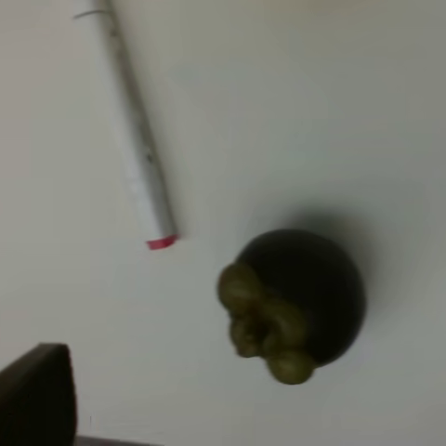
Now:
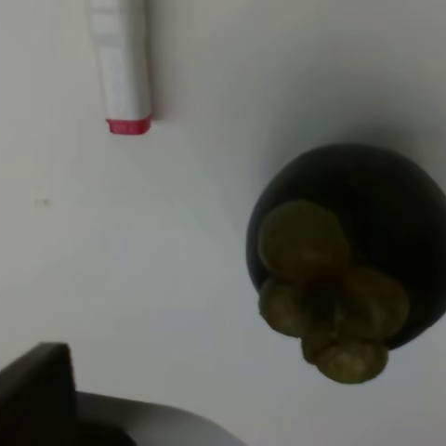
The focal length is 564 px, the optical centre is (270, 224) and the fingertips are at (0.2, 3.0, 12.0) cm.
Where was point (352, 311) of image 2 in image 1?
[275, 328]
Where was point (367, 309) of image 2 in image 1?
[277, 322]
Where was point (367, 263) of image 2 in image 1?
[280, 294]
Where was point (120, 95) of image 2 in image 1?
[150, 225]
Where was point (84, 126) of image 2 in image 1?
[137, 250]
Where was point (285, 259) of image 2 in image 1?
[227, 298]
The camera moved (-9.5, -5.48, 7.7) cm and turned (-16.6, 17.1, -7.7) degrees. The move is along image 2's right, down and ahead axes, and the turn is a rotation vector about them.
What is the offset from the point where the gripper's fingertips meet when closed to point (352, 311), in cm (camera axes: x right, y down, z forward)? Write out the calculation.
Match in image 1: (275, 328)
Lens distortion: small
With the camera's turn undone = (275, 328) rotated by (16.6, -17.1, 7.7) degrees = (99, 151)
Parallax in x = 99 - 352 = -253 px
Pixels from centre = 99 - 270 = -171 px
Depth = (focal length * move right - pixels from centre * move ahead) / parallax = (564 * (-9.5) - (-171) * 7.7) / (-253) = (-5358 - (-1316.7)) / (-253) = -4041.3 / (-253) = 16.0 cm
Right of the camera = (x - centre x) * depth / focal length = (352 - 270) * 16.0 / 564 = 2.3 cm
Down from the camera = (y - centre y) * depth / focal length = (311 - 224) * 16.0 / 564 = 2.5 cm
Offset = (right, down, depth) - fingertips = (2.3, 2.5, 16.0) - (0.2, 3.0, 12.0) = (2.1, -0.5, 4.0) cm
Between the fingers? no
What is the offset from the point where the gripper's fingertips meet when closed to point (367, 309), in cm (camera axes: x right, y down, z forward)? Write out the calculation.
Match in image 1: (277, 322)
Lens distortion: small
With the camera's turn undone = (277, 322) rotated by (16.6, -17.1, 7.7) degrees = (101, 145)
Parallax in x = 101 - 367 = -266 px
Pixels from centre = 101 - 270 = -169 px
Depth = (focal length * move right - pixels from centre * move ahead) / parallax = (564 * (-9.5) - (-169) * 7.7) / (-266) = (-5358 - (-1301.3)) / (-266) = -4056.7 / (-266) = 15.3 cm
Right of the camera = (x - centre x) * depth / focal length = (367 - 270) * 15.3 / 564 = 2.6 cm
Down from the camera = (y - centre y) * depth / focal length = (309 - 224) * 15.3 / 564 = 2.3 cm
Offset = (right, down, depth) - fingertips = (2.6, 2.3, 15.3) - (0.2, 3.0, 12.0) = (2.4, -0.7, 3.3) cm
Between the fingers? no
